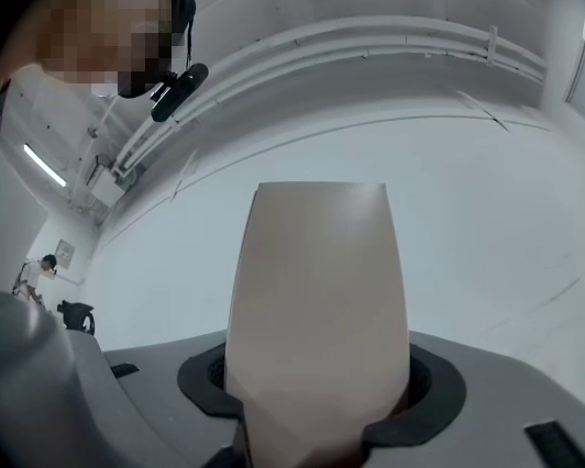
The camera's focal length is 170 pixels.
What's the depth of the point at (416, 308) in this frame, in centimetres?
33.7 cm.
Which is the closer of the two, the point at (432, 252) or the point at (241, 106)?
The point at (432, 252).
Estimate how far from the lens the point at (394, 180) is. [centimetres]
55.7 cm.
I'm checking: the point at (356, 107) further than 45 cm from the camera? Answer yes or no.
Yes.
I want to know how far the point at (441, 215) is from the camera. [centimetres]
42.1 cm.
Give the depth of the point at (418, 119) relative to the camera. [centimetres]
70.1 cm.
